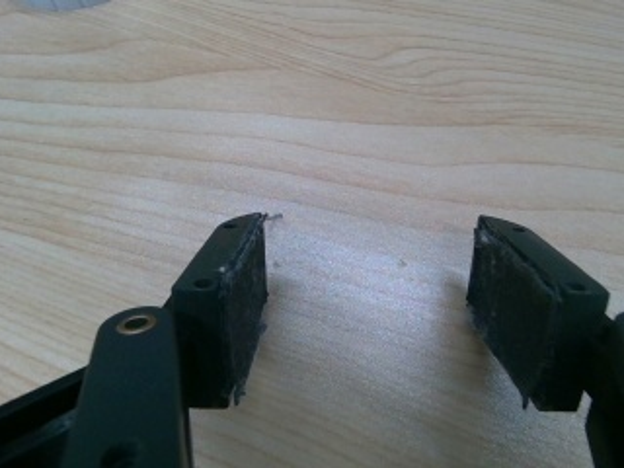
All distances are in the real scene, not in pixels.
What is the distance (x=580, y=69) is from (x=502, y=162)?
5.8 centimetres

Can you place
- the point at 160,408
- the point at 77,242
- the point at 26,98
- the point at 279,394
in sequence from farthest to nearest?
1. the point at 26,98
2. the point at 77,242
3. the point at 279,394
4. the point at 160,408

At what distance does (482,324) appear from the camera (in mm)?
99

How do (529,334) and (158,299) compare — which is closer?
(529,334)

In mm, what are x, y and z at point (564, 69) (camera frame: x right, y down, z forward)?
(93, -60, 149)

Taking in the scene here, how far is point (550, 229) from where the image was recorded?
0.12 meters

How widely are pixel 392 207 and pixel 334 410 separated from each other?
0.189ft

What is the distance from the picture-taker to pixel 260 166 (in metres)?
0.13

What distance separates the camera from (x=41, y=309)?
0.365 ft

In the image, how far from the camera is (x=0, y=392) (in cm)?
10.2

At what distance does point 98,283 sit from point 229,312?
2.43 inches

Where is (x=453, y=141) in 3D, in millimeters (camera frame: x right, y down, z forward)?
(46, -30, 134)

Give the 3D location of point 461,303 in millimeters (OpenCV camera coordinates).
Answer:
(39, 18, 108)

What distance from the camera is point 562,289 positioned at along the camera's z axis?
2.47 inches

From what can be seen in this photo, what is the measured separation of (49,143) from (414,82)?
122 mm

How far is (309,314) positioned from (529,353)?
0.05 meters

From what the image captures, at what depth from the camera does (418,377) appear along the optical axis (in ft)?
0.33

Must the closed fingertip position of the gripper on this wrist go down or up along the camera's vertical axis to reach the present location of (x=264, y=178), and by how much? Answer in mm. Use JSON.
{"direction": "up", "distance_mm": 23}

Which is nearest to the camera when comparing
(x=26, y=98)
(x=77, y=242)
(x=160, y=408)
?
(x=160, y=408)

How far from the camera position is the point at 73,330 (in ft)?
0.35

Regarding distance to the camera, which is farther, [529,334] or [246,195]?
[246,195]

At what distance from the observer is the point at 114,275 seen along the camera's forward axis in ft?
0.38

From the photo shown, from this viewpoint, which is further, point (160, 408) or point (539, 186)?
point (539, 186)

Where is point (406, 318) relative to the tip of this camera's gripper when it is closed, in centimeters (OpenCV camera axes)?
(0.9, 1.5, -0.5)

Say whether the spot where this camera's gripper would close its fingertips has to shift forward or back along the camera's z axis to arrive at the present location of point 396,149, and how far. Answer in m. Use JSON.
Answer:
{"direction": "forward", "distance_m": 0.021}

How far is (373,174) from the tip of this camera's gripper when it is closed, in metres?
0.03
